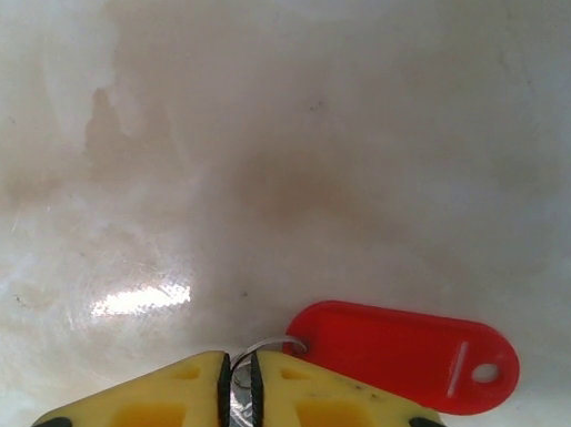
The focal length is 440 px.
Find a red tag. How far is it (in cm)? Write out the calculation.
Position in the image: (454, 366)
Edge pixels: (302, 341), (518, 377)
Size in pixels = sqrt((518 - 302)**2 + (377 - 341)**2) = 219 px
True size ~ 4.5 cm
Depth = focal length * true size / size in pixels = 440 * 4.5 / 219 = 9.0 cm
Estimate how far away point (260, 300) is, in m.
0.097
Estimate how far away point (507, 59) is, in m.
0.075
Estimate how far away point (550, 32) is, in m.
0.073
